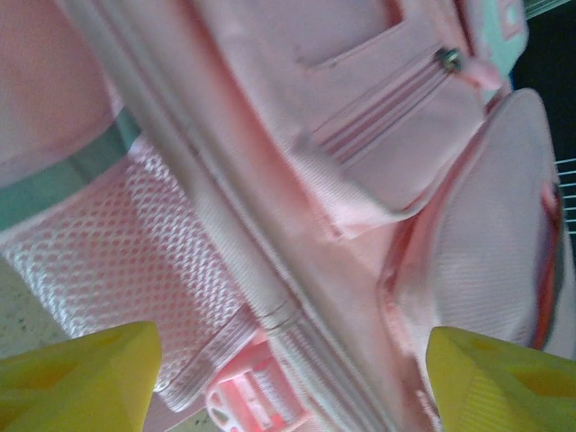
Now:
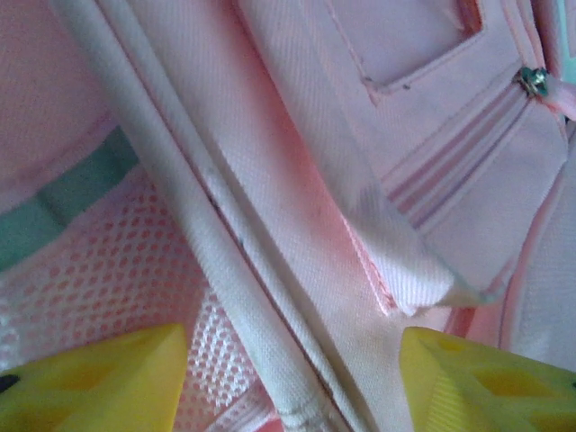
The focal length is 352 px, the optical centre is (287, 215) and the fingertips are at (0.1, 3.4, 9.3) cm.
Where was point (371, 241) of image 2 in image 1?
[305, 174]
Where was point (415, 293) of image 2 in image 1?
[345, 212]
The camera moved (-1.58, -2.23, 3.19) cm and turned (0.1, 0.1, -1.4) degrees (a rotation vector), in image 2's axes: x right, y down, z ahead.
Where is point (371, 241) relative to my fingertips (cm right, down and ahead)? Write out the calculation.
Same point in image 1: (305, 174)
Lens distortion: small
Without the rotation = (305, 174) rotated by (-0.1, -0.1, 1.4) degrees = (305, 175)
Parallax in x = 305 - 371 = -66 px
Pixels from centre = 305 - 287 = 18 px
Depth = (focal length * move right - pixels from centre * move ahead) / parallax = (352 * (-1.58) - 18 * 3.19) / (-66) = (-556.16 - 57.42) / (-66) = -613.58 / (-66) = 9.3 cm
Right of the camera = (x - centre x) * depth / focal length = (371 - 287) * 9.3 / 352 = 2.2 cm
Down from the camera = (y - centre y) * depth / focal length = (241 - 215) * 9.3 / 352 = 0.7 cm
From the fingertips = (right, down, depth) - fingertips = (2.2, 0.7, 9.3) - (0.1, 3.4, 9.3) = (2.1, -2.7, 0.0) cm
Would the fingertips close on that exact spot? no
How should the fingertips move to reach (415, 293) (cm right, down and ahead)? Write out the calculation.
Same point in image 1: (345, 212)
Lens distortion: small
Without the rotation = (345, 212) rotated by (-0.1, -0.1, 1.4) degrees = (344, 214)
Parallax in y = 214 - 293 = -79 px
Pixels from centre = 214 - 215 = -1 px
Depth = (focal length * move down - pixels from centre * move ahead) / parallax = (352 * (-2.23) - (-1) * 3.19) / (-79) = (-784.96 - (-3.19)) / (-79) = -781.77 / (-79) = 9.9 cm
Right of the camera = (x - centre x) * depth / focal length = (415 - 287) * 9.9 / 352 = 3.6 cm
Down from the camera = (y - centre y) * depth / focal length = (293 - 215) * 9.9 / 352 = 2.2 cm
From the fingertips = (right, down, depth) - fingertips = (3.6, 2.2, 9.9) - (0.1, 3.4, 9.3) = (3.5, -1.2, 0.6) cm
Would the fingertips close on that exact spot? maybe
